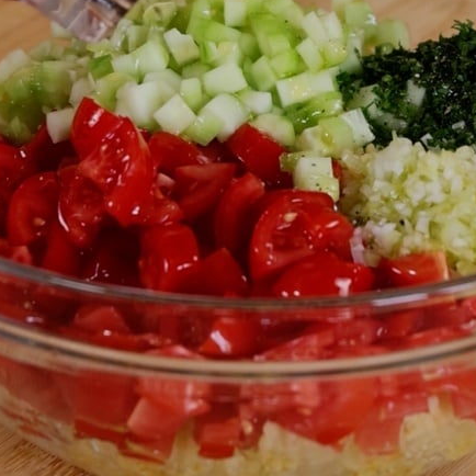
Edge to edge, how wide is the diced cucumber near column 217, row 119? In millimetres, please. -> Around 10 mm.
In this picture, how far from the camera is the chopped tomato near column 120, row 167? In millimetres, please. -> Around 499 mm.
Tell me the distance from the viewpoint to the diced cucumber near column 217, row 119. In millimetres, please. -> Around 541 mm.
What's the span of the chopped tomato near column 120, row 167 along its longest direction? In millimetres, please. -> Around 35 mm.
